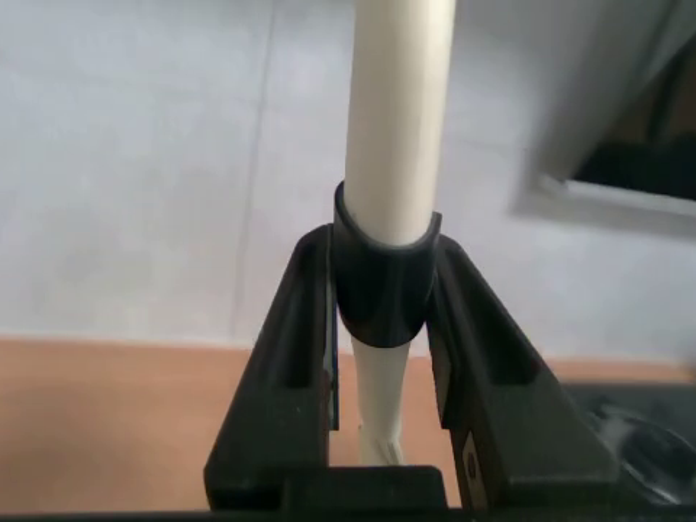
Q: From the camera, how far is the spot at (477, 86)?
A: About 69.4 cm.
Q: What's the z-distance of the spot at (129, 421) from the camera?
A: About 61.3 cm.
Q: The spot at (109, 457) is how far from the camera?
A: About 55.9 cm.
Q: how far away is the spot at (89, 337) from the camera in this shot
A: About 75.3 cm.
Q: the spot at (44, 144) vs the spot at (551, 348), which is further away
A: The spot at (551, 348).
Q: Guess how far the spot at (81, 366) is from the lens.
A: About 67.9 cm.
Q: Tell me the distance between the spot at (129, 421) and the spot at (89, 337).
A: About 21.0 cm.
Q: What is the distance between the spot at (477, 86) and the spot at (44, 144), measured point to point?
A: About 59.7 cm.
